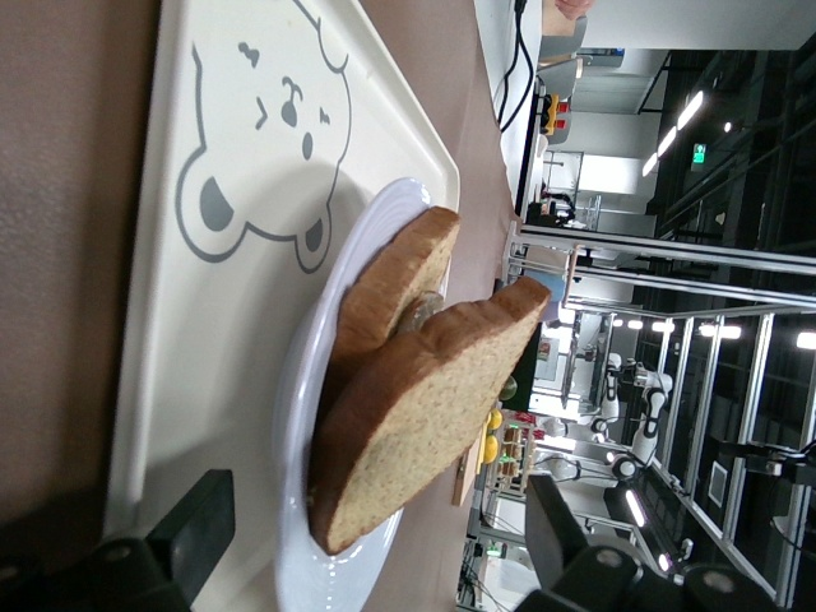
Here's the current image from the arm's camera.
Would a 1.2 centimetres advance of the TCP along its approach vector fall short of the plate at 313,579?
yep
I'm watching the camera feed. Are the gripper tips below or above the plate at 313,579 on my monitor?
In the 2D image, the gripper tips are above the plate at 313,579.
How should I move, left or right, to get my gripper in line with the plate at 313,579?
I'm going with left.
